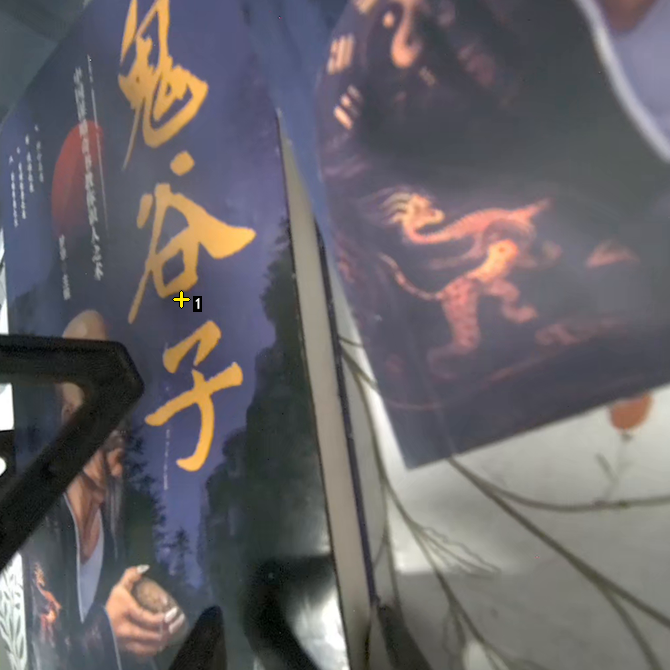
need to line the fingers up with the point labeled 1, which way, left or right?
left
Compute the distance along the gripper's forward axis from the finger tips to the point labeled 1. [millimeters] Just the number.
43
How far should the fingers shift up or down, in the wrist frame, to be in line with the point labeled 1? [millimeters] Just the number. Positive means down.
-56
